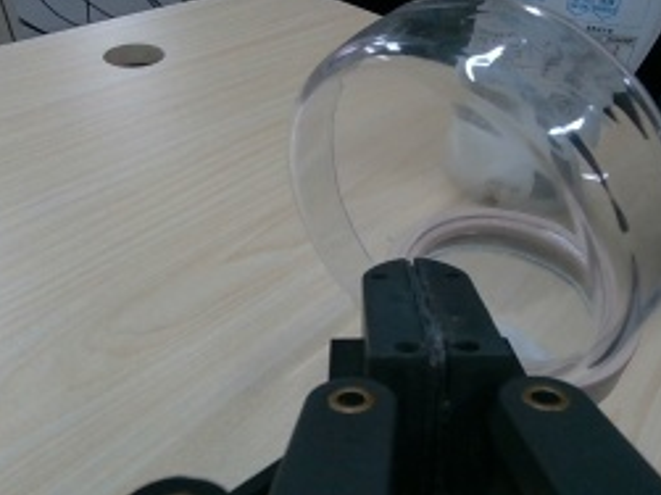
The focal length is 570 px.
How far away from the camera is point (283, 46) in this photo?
0.542 metres

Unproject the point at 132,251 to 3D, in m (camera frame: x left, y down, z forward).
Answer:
(0.106, 0.002, 0.316)

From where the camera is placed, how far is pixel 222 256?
0.316 m

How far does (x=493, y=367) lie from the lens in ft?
0.262

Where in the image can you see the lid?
[493, 175]

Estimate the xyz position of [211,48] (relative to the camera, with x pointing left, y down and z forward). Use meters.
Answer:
(0.106, -0.178, 0.526)

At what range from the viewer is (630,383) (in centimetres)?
26.5

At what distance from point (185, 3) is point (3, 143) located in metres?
0.290

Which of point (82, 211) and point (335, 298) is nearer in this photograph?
point (335, 298)

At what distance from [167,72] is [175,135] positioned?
0.103 metres

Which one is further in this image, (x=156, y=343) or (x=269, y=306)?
(x=269, y=306)

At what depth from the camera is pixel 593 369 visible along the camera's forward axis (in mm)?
151

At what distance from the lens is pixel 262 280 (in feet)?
0.996

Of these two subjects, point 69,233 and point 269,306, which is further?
point 69,233

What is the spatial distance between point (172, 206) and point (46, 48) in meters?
0.253

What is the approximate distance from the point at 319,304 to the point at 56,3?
1.858 m

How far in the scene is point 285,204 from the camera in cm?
35.7

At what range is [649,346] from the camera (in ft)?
0.931
